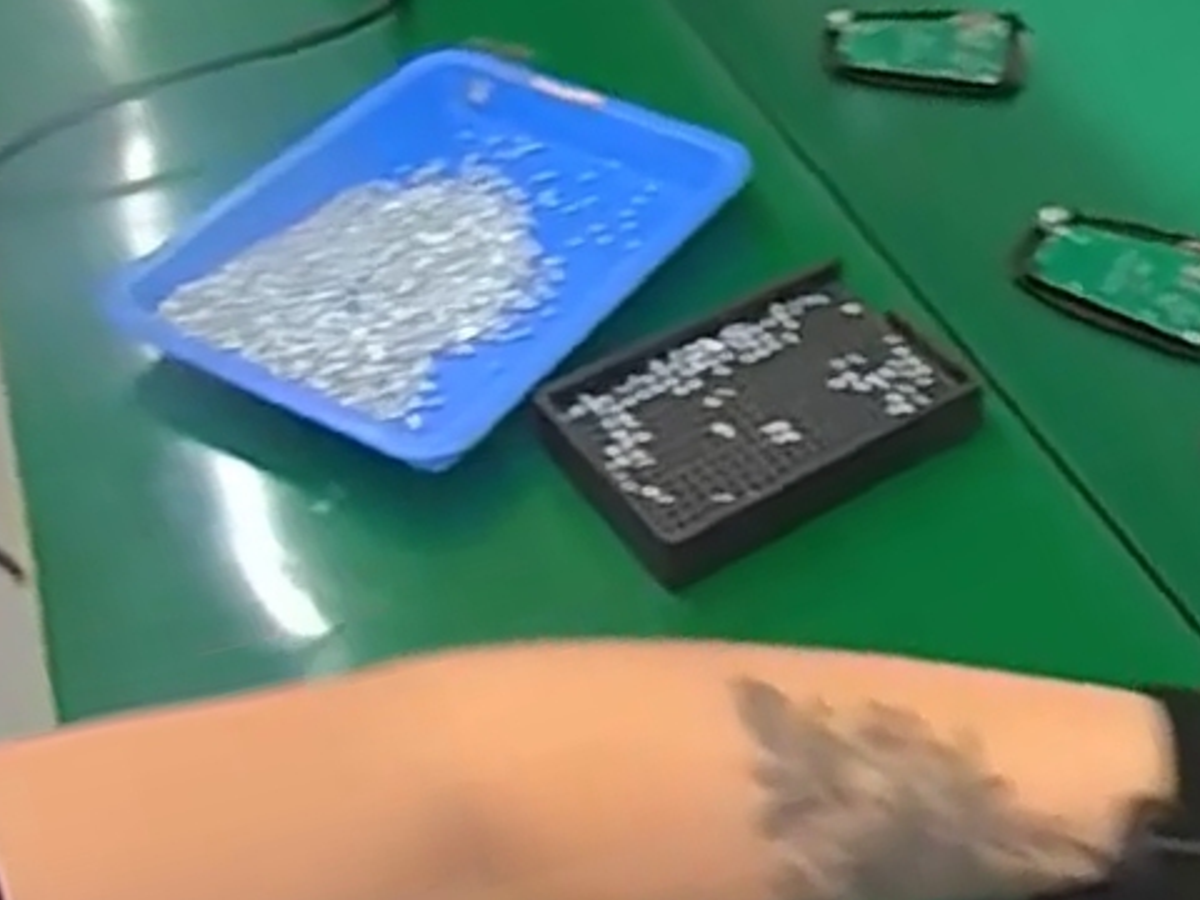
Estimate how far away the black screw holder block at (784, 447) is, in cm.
57.7
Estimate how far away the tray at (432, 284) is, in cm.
65.3
